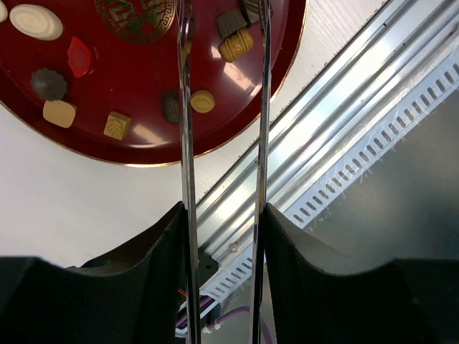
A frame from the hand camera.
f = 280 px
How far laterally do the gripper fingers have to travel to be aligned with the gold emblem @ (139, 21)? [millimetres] Left 78 millimetres
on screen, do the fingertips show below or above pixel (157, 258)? Above
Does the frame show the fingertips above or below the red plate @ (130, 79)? Below
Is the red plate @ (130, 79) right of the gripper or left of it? Left
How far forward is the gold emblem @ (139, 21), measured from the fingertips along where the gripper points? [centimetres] 18.8 centimetres
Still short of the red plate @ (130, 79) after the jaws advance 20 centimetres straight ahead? No
